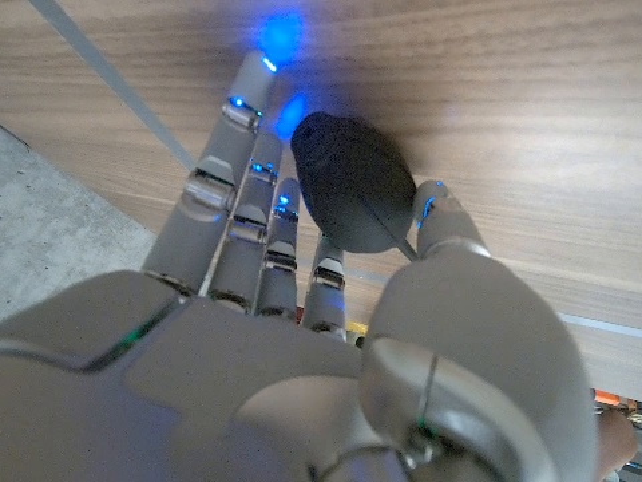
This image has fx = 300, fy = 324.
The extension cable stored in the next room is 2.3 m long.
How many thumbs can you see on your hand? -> There is one thumb visible.
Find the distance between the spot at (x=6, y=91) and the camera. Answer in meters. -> 0.242 meters
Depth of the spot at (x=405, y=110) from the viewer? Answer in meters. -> 0.132 meters
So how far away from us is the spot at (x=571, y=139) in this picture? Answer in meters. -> 0.116 meters
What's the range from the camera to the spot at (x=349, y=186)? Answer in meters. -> 0.126 meters
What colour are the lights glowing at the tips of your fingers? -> Bright blue
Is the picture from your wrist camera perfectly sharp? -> No, the picture is somewhat soft and grainy.
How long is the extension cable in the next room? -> 2.3 m
